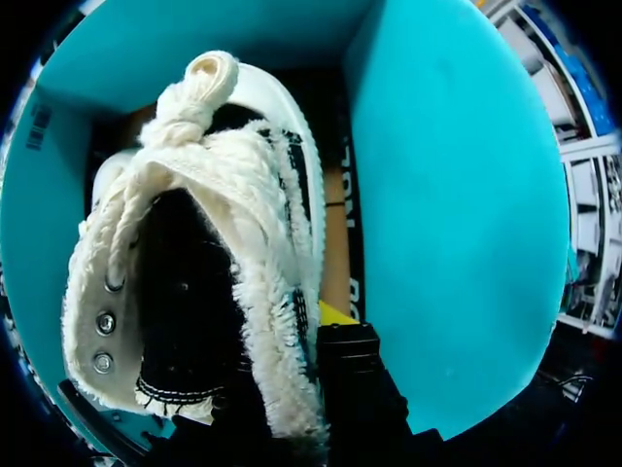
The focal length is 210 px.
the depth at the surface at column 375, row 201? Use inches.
Relative to the camera, the surface at column 375, row 201 sits at a depth of 4.7 in.

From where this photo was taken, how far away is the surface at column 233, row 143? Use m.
From where the picture was taken, the surface at column 233, row 143 is about 0.060 m away.

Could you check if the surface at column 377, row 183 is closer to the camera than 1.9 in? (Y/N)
N

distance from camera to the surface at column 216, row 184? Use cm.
The depth of the surface at column 216, row 184 is 5.3 cm.

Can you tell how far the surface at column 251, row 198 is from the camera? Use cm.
The estimated depth of the surface at column 251, row 198 from the camera is 5.6 cm.

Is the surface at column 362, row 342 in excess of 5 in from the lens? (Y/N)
N

